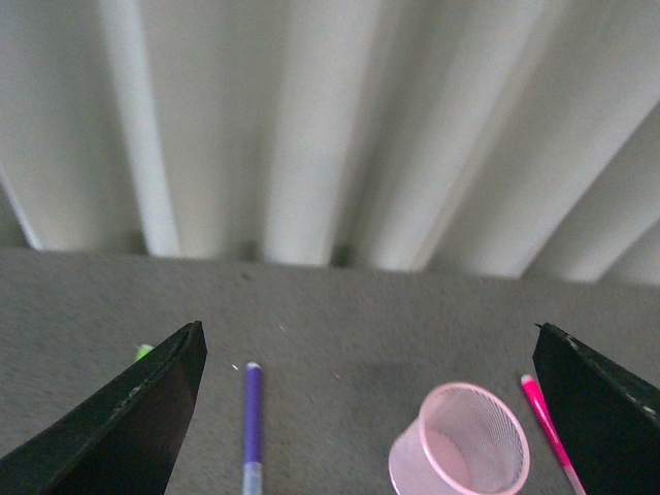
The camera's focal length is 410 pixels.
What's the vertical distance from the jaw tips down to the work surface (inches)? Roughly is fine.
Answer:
12 in
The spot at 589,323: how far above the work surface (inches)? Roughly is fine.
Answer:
0 in
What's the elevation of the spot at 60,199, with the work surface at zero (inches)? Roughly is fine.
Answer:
2 in
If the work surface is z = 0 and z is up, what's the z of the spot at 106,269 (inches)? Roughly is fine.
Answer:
0 in
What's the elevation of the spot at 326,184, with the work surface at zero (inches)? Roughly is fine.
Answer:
5 in
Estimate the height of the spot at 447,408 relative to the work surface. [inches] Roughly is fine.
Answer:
3 in
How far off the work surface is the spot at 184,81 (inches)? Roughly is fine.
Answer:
8 in
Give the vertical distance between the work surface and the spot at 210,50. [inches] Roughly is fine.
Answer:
9 in
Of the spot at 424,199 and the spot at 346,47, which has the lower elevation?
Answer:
The spot at 424,199
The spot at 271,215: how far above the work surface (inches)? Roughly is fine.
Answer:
2 in
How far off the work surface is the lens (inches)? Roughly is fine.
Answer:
15 in
